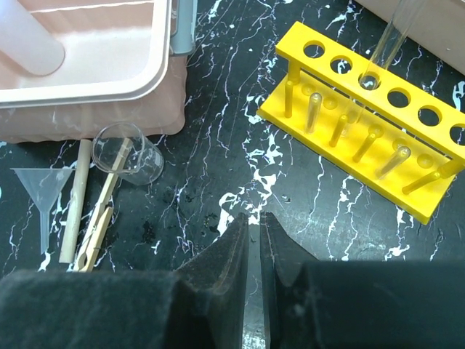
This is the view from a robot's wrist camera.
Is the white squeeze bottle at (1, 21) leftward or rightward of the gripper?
Left, judging by the image.

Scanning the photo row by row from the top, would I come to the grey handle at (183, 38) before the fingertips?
Yes.

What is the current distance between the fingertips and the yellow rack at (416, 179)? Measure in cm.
I estimate 23.7 cm.

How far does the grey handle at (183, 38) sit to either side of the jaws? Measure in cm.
About 5.6 cm left, I think.

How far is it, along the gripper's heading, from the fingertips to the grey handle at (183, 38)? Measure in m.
About 0.195 m along the axis.

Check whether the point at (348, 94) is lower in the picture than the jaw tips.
No.

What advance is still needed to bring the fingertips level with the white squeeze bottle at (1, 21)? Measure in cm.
The white squeeze bottle at (1, 21) is 28.9 cm ahead.

